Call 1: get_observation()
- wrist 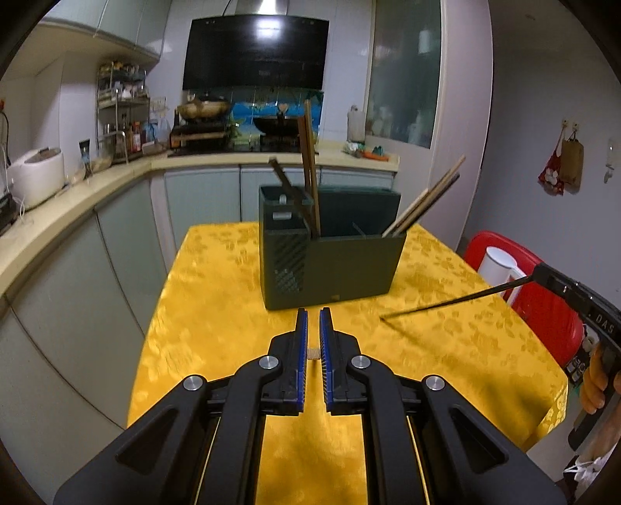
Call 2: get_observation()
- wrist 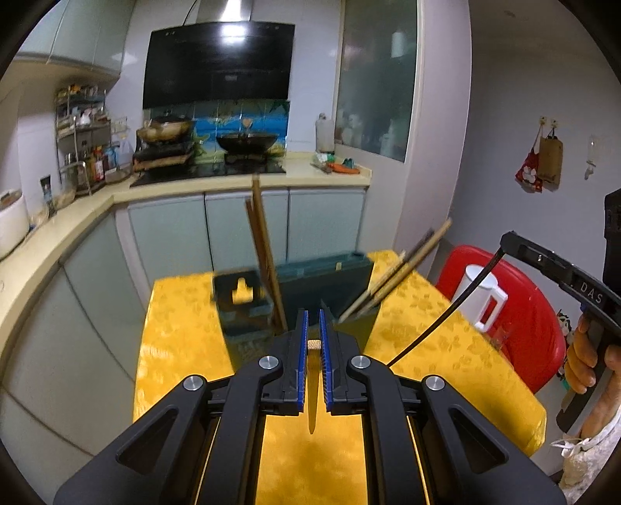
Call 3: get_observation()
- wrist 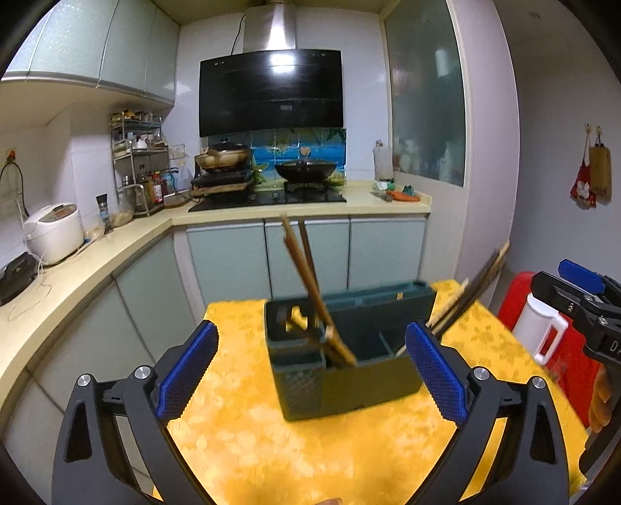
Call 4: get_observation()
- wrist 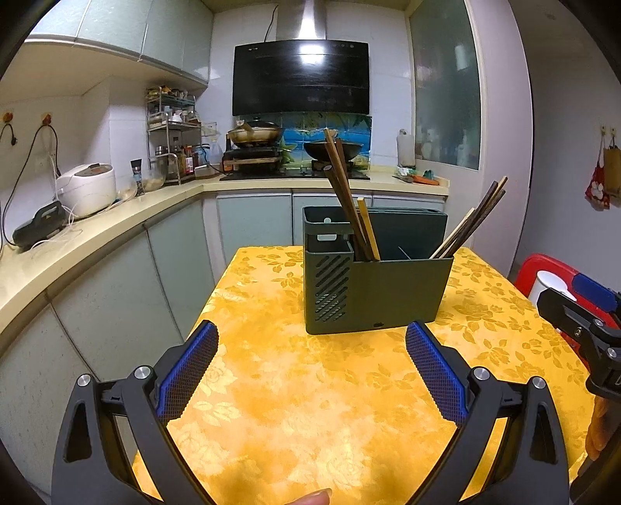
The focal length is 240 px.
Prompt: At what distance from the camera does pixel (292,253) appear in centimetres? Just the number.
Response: 57.6

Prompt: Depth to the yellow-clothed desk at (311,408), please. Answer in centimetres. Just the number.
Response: 22.2

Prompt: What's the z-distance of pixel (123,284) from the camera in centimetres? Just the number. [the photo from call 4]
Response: 54.1

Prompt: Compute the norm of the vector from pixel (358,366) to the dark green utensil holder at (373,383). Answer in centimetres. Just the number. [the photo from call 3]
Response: 4.9

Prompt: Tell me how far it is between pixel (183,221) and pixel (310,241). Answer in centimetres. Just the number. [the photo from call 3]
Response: 57.8

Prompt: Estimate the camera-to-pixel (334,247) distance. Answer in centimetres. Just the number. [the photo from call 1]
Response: 31.0

